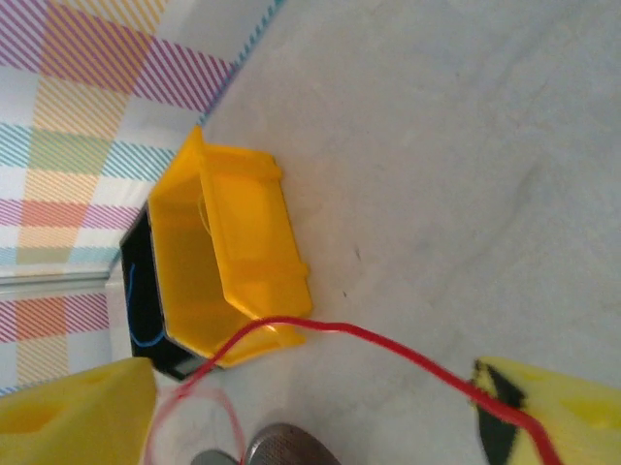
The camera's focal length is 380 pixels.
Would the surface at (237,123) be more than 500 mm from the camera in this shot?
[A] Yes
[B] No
B
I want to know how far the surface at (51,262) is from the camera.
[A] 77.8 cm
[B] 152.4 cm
A
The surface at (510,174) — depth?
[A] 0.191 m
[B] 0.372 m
A
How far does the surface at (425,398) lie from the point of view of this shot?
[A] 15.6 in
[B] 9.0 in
B
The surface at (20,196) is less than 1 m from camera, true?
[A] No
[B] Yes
B
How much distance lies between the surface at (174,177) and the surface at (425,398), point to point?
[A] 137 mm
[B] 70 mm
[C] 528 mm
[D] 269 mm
D
